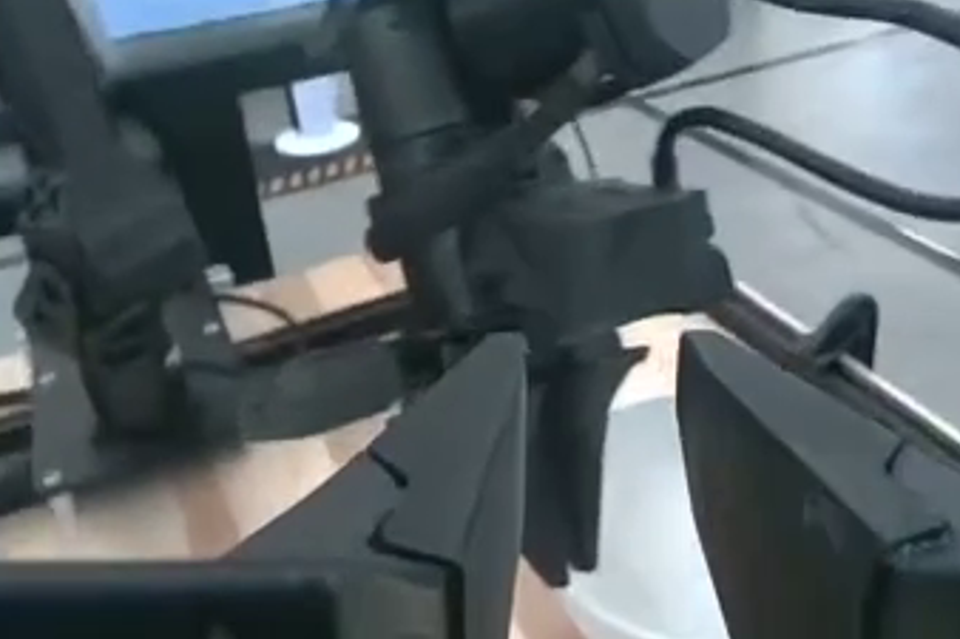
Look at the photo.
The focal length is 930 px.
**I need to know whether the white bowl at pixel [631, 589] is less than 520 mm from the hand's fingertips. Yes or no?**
Yes.

